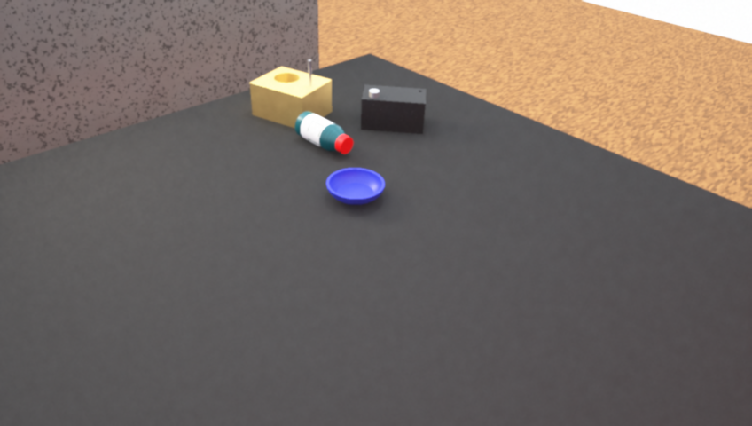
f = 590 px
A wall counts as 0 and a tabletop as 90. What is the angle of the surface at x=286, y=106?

0 deg

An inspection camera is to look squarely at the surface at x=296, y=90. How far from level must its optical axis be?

88 deg

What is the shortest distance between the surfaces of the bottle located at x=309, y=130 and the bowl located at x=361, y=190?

6.7 cm

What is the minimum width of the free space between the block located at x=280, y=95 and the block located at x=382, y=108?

6.4 cm

